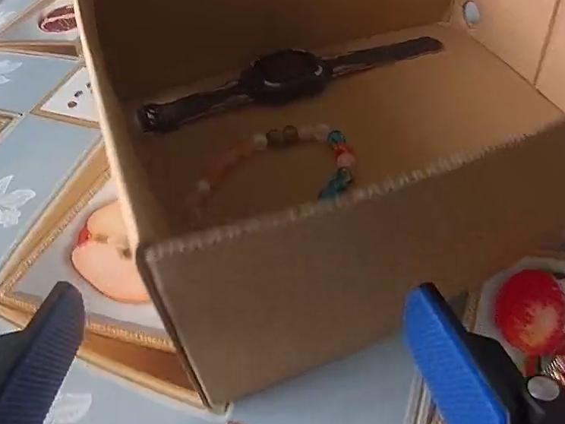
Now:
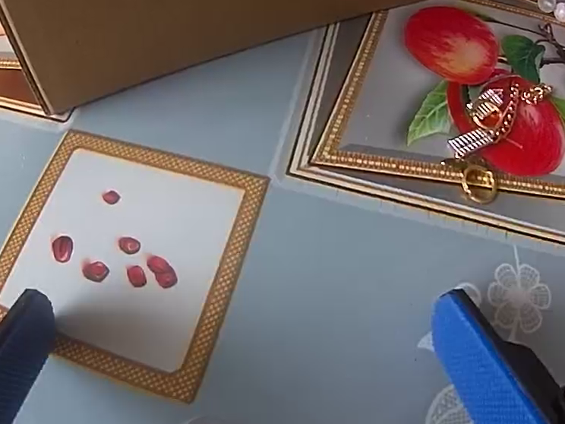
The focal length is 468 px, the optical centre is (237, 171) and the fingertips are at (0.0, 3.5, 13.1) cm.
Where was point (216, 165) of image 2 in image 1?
out of view
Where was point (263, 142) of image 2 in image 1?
out of view
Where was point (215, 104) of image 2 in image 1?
[349, 400]
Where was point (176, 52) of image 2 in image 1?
[319, 361]
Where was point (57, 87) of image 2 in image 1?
[222, 396]
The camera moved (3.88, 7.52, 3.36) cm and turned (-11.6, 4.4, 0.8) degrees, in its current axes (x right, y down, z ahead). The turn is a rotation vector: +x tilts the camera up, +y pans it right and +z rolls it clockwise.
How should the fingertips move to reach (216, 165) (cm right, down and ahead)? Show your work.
Same point in image 1: out of view, so can't triangulate
Depth ≈ 13.6 cm
Right of the camera = (x - centre x) * depth / focal length = (216 - 237) * 13.6 / 468 = -0.6 cm
Down from the camera = (y - centre y) * depth / focal length = (165 - 171) * 13.6 / 468 = -0.2 cm
Offset = (right, down, depth) - fingertips = (-0.6, -0.2, 13.6) - (0.0, 3.5, 13.1) = (-0.6, -3.7, 0.5) cm
If I closed now, would that point be between the fingertips? no
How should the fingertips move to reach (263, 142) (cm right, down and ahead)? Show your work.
Same point in image 1: out of view, so can't triangulate
Depth ≈ 14.0 cm
Right of the camera = (x - centre x) * depth / focal length = (263 - 237) * 14.0 / 468 = 0.8 cm
Down from the camera = (y - centre y) * depth / focal length = (142 - 171) * 14.0 / 468 = -0.9 cm
Offset = (right, down, depth) - fingertips = (0.8, -0.9, 14.0) - (0.0, 3.5, 13.1) = (0.8, -4.4, 0.9) cm
If I closed now, would that point be between the fingertips? no
